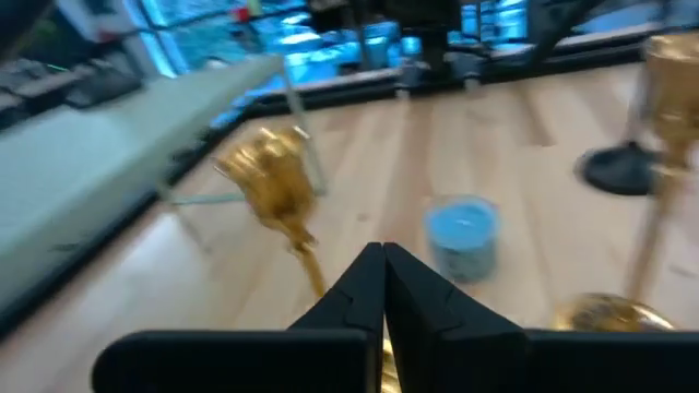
1. If the robot shifts sideways to the camera's right, does it go away from or toward the blue candle?
toward
2. On which side should I place a label so it stays clear of the blue candle, right or left?
left
3. Rotate the picture 90 degrees anticlockwise: which edge, bottom or top, is the gold candle stick holder near 601,312 now closer to?
top
